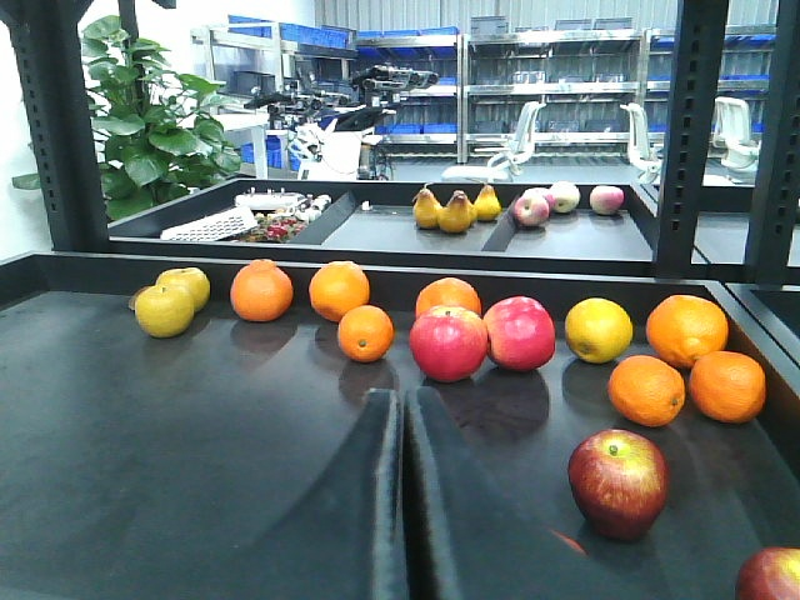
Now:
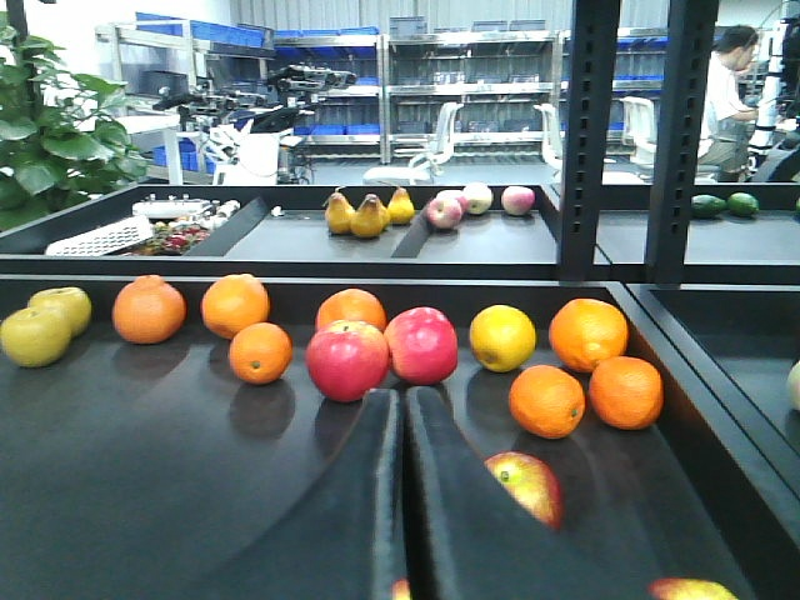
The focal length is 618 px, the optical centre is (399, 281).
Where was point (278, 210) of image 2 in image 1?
[366, 205]
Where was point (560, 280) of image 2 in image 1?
[656, 277]
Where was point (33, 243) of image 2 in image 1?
[150, 228]
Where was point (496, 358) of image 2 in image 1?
[593, 348]
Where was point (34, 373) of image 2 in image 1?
[164, 342]
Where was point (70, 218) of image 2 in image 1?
[180, 207]
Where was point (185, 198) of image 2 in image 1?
[282, 191]
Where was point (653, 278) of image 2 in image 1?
[753, 278]
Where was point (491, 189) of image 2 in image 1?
[579, 188]
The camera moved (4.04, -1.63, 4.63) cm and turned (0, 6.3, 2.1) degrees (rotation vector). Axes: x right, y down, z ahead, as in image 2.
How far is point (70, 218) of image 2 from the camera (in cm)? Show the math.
In image 1: (180, 207)
Lens distortion: small
Without the rotation = (180, 207) rotated by (0, -6.3, -2.1) degrees = (97, 213)
Disparity in x = 97 - 70 = 27 px
Pixels from centre = 97 - 399 = -302 px
Depth = (focal length · move right - pixels from centre · move ahead) / disparity = (618 · 4.04 - (-302) · 4.63) / 27 = (2496.72 - (-1398.26)) / 27 = 3894.98 / 27 = 144.3 cm
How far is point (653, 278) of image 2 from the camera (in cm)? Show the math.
In image 1: (753, 278)
Lens distortion: small
Without the rotation = (753, 278) rotated by (0, -6.3, -2.1) degrees = (667, 267)
Disparity in x = 667 - 653 = 14 px
Pixels from centre = 667 - 399 = 268 px
Depth = (focal length · move right - pixels from centre · move ahead) / disparity = (618 · 4.04 - 268 · 4.63) / 14 = (2496.72 - 1240.84) / 14 = 1255.88 / 14 = 89.7 cm
